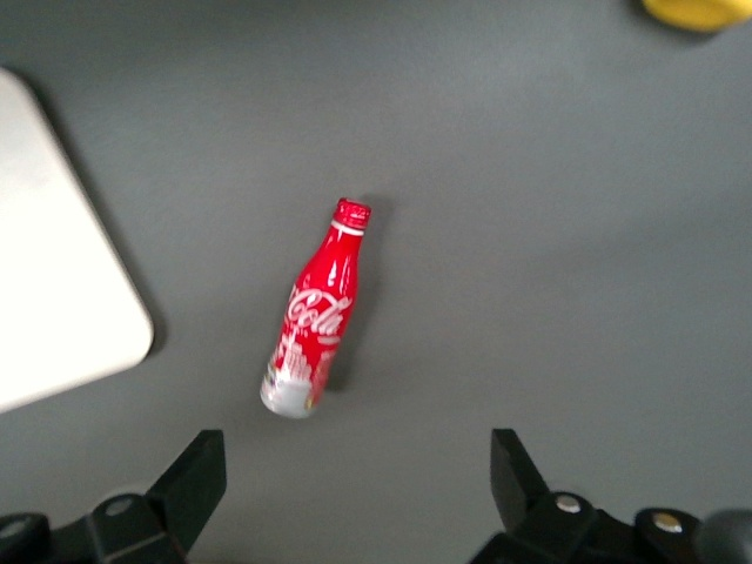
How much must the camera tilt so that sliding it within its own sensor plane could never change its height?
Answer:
16 degrees
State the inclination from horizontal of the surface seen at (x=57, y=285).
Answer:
1 degree
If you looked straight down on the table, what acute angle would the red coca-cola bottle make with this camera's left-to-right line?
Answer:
70 degrees
